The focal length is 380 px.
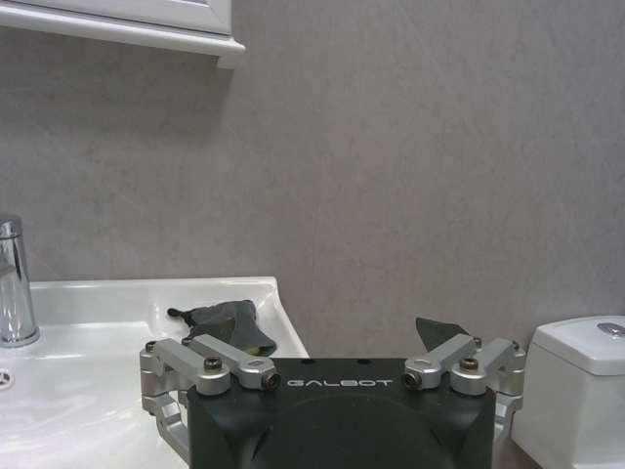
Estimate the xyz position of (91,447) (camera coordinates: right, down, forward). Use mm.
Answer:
(-287, 279, 502)

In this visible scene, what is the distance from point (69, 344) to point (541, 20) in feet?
3.474

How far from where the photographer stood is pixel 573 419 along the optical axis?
848mm

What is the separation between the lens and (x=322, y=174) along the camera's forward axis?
721mm

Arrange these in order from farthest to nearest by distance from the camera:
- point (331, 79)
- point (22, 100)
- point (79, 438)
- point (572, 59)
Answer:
point (572, 59) > point (331, 79) > point (22, 100) > point (79, 438)

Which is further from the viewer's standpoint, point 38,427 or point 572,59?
point 572,59

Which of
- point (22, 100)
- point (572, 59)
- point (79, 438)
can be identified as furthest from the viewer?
point (572, 59)

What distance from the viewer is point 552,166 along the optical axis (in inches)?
34.25

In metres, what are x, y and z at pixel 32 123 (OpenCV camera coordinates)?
(-0.414, -0.171, 0.570)

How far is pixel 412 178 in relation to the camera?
2.547ft

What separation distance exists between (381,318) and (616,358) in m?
0.517

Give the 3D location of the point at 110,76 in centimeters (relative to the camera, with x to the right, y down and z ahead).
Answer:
(-30.4, -24.8, 58.5)

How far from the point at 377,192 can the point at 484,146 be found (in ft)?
0.865

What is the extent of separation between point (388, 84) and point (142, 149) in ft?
1.495

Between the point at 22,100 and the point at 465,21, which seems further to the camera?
the point at 465,21

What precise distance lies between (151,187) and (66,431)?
377mm

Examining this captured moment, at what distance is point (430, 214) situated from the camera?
31.81 inches

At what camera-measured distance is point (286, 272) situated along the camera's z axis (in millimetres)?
745

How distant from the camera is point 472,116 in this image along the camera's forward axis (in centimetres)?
78.3

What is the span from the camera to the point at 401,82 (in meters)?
0.723

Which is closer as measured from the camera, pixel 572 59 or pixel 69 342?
pixel 69 342

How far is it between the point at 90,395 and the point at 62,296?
6.90 inches

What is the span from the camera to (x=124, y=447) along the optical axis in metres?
0.493
